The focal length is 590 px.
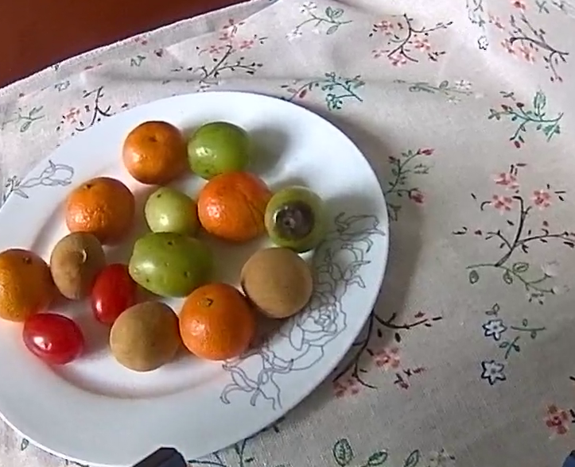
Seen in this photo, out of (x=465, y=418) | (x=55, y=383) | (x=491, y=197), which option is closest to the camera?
(x=465, y=418)

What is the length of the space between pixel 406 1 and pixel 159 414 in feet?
0.997

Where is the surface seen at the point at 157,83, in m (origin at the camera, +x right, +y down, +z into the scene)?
(-0.080, -0.092, 0.347)

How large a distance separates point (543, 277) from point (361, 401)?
0.095m

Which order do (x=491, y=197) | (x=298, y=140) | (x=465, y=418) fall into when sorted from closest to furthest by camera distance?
(x=465, y=418) → (x=491, y=197) → (x=298, y=140)

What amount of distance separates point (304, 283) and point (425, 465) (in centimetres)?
8.2

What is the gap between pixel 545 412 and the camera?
19.8 centimetres

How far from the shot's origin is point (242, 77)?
352 mm

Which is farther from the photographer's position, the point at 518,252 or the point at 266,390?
the point at 518,252

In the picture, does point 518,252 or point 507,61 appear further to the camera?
point 507,61

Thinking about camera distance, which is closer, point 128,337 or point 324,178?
point 128,337

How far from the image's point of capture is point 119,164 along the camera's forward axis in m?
0.310

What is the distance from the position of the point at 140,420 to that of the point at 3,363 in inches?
2.98

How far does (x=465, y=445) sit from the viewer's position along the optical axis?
19.7 centimetres

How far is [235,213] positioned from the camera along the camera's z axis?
25.3 cm

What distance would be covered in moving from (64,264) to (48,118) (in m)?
0.144

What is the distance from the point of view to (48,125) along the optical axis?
34.7cm

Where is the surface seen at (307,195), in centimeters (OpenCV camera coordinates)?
(0.8, -1.5, 23.4)

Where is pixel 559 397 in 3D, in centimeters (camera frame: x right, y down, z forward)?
(10.2, 6.1, 20.0)

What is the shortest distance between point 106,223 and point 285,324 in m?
0.099

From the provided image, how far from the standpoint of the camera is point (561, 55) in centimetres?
25.8

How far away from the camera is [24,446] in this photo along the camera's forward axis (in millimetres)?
224

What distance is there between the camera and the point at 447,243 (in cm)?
25.5
